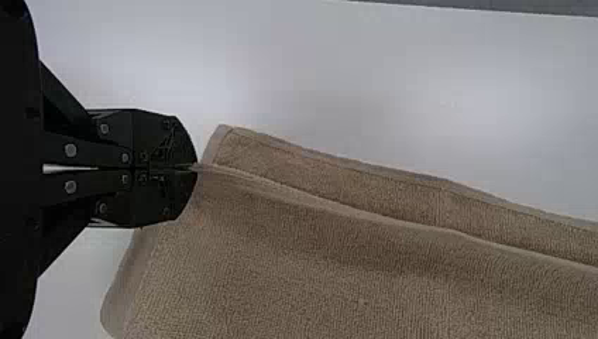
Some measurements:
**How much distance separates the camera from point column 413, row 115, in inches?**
Around 11.1 inches.

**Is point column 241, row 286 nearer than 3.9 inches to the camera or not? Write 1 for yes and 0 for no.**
0

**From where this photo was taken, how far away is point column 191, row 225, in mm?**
The camera is 236 millimetres from point column 191, row 225.

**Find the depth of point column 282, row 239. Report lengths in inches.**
Somewhere near 9.1 inches.

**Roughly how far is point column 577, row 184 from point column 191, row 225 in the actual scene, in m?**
They're about 0.320 metres apart.

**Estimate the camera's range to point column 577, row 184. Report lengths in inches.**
About 10.0 inches.

